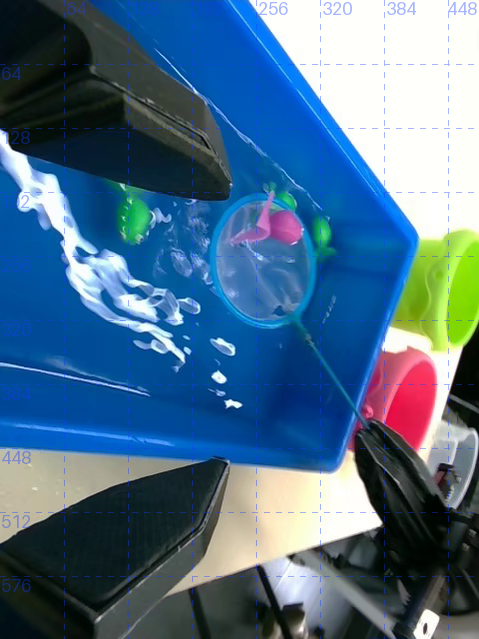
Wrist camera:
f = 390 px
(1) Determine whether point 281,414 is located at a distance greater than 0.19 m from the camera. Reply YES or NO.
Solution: YES
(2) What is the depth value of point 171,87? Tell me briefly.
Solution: 0.06 m.
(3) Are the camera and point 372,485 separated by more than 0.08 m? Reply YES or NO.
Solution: YES
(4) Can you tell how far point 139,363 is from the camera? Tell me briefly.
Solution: Roughly 0.21 m.
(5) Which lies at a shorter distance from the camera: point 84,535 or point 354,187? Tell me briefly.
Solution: It looks like point 84,535 is nearer.
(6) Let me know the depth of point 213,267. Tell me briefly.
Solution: I'd estimate 0.21 m.
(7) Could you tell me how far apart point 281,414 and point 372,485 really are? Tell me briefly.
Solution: Around 0.09 m, point to point.
